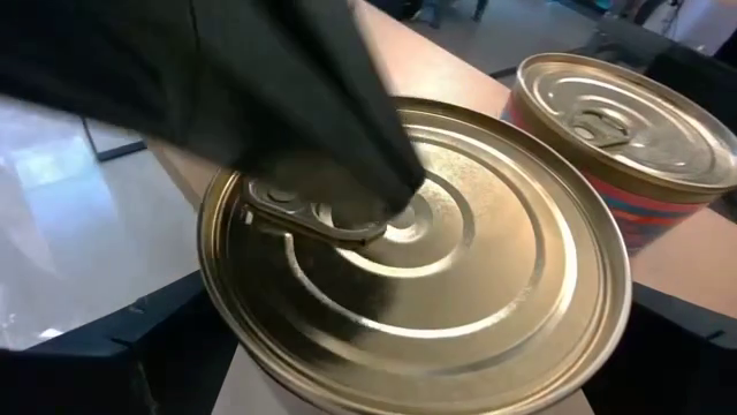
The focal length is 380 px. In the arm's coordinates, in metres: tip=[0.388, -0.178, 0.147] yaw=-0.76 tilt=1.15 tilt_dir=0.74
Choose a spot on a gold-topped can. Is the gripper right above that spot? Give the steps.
Gold-topped can: pixel (438, 265)
Where the gripper would land: (404, 271)
Offset right in the image ≈ 0.000 m
Offset up in the image ≈ -0.018 m
Image right, in the arm's axes = (cos(yaw), sin(yaw)) = (cos(-0.76), sin(-0.76)) = (0.725, -0.689)
Image up, in the arm's axes = (-sin(yaw), cos(yaw)) = (0.689, 0.725)
Move = offset right × image right + offset up × image up = 0.000 × (0.725, -0.689) + (-0.018) × (0.689, 0.725) = (-0.012, -0.013) m
New position = tip + move = (0.388, -0.178) + (-0.012, -0.013) = (0.376, -0.191) m
Length of the move = √((-0.012)² + (-0.013)²) = 0.018 m
Lined up (within 0.02 m)? 0.018 < 0.02, so yes
